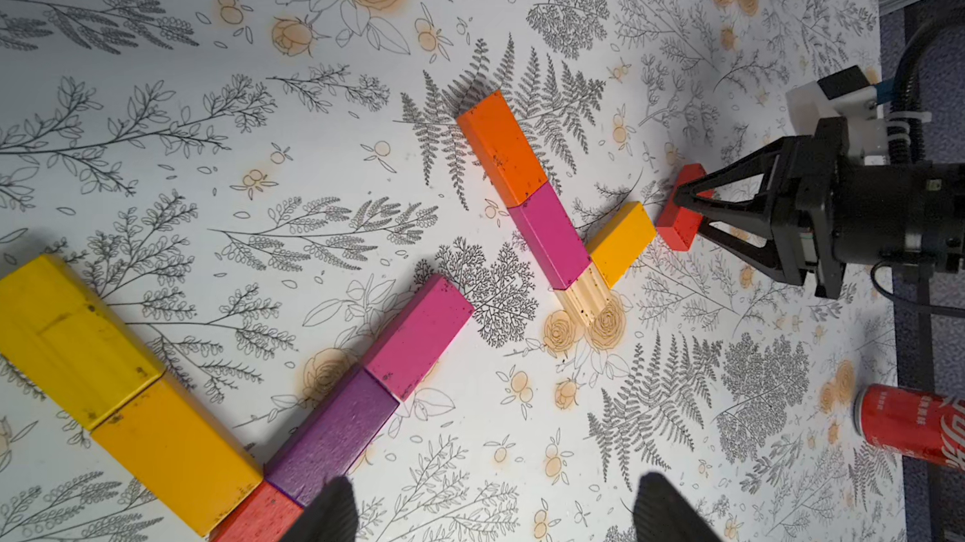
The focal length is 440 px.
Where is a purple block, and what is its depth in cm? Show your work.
Position in the image: (318, 452)
Opposite edges: (307, 417), (355, 459)
Apparent size = sqrt((355 - 307)^2 + (459 - 417)^2) = 64 px
True size: about 3.0 cm
Depth = focal length * true size / apparent size = 440 * 3.0 / 64 = 20.6 cm
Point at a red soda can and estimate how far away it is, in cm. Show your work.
Position in the image: (951, 431)
Opposite edges: (932, 462), (950, 396)
Apparent size = sqrt((950 - 932)^2 + (462 - 396)^2) = 68 px
True size: about 6.4 cm
Depth = focal length * true size / apparent size = 440 * 6.4 / 68 = 41.4 cm
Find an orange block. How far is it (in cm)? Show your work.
Position in the image: (491, 127)
Opposite edges: (477, 104), (530, 196)
Apparent size = sqrt((530 - 477)^2 + (196 - 104)^2) = 106 px
True size: about 6.0 cm
Depth = focal length * true size / apparent size = 440 * 6.0 / 106 = 24.9 cm
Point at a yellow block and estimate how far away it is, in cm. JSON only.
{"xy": [39, 316], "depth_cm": 15.9}
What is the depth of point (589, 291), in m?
0.290
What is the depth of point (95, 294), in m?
0.176
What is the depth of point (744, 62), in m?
0.408
